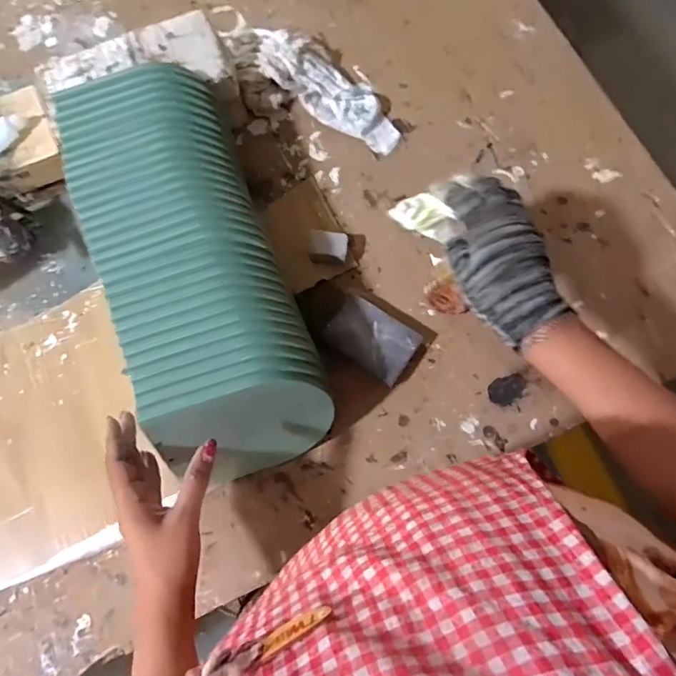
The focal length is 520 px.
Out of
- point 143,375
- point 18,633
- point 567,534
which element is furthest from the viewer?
point 18,633

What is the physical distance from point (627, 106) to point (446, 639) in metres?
2.274

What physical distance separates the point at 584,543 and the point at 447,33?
2.427 feet

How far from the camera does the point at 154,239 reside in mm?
524

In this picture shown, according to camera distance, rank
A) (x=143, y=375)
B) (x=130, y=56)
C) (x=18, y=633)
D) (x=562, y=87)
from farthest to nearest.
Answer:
(x=562, y=87), (x=130, y=56), (x=18, y=633), (x=143, y=375)

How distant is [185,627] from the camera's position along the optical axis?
15.99 inches

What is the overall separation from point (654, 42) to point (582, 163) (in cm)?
159.5

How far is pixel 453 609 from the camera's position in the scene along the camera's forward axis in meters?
0.202

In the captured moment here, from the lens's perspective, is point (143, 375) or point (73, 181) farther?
point (73, 181)

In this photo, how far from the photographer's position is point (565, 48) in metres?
0.722

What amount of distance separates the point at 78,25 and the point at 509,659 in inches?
36.69

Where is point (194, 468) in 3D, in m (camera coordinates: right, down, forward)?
(-0.121, 0.110, 0.439)

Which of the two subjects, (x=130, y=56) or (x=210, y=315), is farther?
(x=130, y=56)

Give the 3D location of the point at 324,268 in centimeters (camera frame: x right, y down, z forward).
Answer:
(-1.6, -8.6, 64.2)

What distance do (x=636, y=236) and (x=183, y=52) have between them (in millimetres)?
613

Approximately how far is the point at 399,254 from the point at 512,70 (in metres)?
0.315

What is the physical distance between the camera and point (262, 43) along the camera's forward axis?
699mm

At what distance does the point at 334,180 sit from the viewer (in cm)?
68.7

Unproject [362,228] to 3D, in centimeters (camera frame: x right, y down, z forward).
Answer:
(3.2, -14.2, 67.2)

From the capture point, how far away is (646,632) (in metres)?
0.183

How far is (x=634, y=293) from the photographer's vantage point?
0.625 metres

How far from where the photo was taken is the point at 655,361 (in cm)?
61.2

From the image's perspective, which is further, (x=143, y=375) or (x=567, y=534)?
(x=143, y=375)
